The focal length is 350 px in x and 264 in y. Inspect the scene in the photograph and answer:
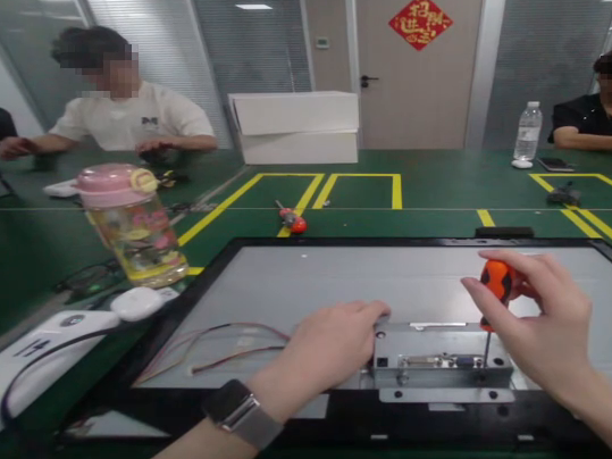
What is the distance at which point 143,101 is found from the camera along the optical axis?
5.263ft

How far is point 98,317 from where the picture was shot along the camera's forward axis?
1.578 ft

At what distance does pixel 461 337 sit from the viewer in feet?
1.12

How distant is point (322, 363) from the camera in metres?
0.31

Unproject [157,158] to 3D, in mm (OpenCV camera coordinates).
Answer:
(-476, -328, 1288)

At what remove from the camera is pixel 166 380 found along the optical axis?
38.5 centimetres

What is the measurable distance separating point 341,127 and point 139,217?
2.292 feet

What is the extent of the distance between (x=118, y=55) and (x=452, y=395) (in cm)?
172.4

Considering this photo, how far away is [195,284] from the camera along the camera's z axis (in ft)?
1.74

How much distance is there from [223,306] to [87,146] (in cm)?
167.6

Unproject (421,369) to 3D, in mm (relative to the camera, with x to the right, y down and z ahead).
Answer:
(109, 168, 320)

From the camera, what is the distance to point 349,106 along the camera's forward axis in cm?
99.8

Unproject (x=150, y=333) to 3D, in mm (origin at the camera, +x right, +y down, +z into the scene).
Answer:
(-160, 147, 445)

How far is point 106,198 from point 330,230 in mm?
331

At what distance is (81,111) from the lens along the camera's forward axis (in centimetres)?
173.4

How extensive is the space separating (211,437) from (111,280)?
390mm

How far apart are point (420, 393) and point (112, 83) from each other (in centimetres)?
180.7

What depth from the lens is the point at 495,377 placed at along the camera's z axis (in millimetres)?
307
